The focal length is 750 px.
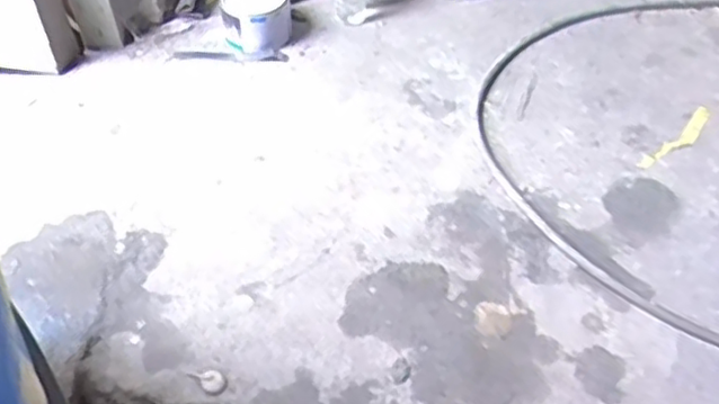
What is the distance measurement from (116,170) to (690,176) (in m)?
0.951

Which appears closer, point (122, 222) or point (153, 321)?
point (153, 321)

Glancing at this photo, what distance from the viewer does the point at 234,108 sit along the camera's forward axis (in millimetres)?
1363

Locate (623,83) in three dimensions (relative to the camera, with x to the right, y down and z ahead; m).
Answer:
(0.491, -0.220, 1.408)

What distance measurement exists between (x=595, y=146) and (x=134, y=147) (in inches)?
31.20

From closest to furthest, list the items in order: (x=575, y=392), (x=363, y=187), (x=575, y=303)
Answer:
(x=575, y=392) → (x=575, y=303) → (x=363, y=187)

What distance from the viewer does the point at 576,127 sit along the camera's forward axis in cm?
133.2

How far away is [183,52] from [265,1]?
0.199m

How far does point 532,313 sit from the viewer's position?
1055mm

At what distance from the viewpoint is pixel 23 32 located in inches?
55.37

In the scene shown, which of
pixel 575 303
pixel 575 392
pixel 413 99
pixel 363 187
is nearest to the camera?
pixel 575 392

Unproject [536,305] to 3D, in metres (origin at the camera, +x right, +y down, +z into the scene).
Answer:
(0.246, 0.143, 1.062)

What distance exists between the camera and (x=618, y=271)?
3.592 feet

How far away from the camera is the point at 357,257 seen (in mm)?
1121

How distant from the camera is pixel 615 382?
0.980 m

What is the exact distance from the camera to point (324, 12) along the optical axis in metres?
1.557

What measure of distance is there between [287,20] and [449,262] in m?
0.626

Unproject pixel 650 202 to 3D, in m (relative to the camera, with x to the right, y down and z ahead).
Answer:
(0.463, -0.001, 1.216)

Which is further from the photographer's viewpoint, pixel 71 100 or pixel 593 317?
pixel 71 100

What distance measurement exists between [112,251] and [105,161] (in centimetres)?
20.7

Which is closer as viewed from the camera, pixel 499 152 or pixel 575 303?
pixel 575 303

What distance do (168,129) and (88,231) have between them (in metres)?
0.252

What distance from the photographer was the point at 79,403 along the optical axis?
966mm
